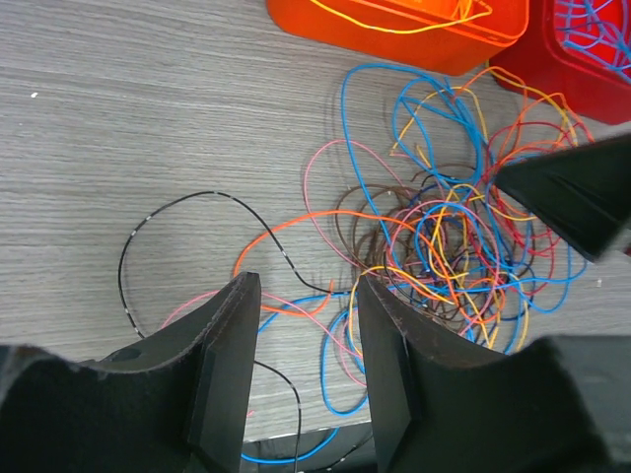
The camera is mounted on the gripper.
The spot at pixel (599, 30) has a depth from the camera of 38.6 cm.
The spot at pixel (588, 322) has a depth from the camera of 37.2 cm.
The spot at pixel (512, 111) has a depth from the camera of 34.9 cm.
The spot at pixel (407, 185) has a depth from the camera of 30.5 cm.
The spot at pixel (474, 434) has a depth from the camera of 5.3 cm.
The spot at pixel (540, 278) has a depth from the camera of 35.1 cm.
